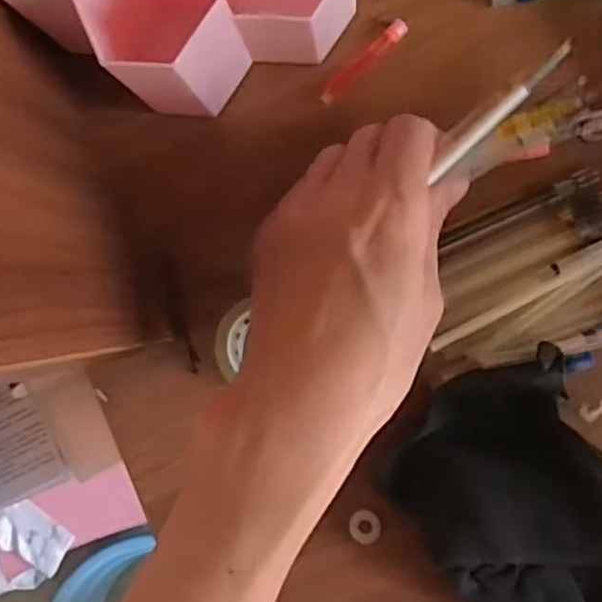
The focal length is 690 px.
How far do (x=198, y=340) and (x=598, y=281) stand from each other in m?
0.184

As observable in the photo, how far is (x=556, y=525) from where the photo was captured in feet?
0.953

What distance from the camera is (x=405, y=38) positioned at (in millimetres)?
322

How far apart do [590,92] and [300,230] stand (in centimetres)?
16.0

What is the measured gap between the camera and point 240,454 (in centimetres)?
23.2

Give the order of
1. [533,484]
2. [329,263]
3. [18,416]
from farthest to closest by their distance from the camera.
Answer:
1. [18,416]
2. [533,484]
3. [329,263]

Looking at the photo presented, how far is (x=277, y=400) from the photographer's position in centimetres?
23.2

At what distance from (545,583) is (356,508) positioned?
8.3cm

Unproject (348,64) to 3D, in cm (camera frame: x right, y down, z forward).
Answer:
(2.3, -11.4, 32.6)

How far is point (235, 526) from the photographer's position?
0.230 meters

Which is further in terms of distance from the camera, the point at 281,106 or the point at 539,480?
the point at 281,106

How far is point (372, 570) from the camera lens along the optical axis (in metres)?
0.321

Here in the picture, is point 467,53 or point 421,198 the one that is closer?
point 421,198

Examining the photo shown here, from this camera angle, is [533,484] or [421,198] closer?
[421,198]

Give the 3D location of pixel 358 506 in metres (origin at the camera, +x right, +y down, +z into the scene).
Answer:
(0.026, 0.094, 0.322)

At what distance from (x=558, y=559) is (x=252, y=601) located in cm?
13.5

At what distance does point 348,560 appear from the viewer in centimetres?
32.2

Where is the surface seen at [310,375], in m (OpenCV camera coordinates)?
(0.003, 0.025, 0.232)

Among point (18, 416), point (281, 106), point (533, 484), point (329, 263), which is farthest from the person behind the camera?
point (18, 416)

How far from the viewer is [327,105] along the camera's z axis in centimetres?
33.0

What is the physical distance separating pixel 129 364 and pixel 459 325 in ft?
0.515

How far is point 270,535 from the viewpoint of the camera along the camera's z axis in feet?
0.746

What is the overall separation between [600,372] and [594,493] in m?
0.053
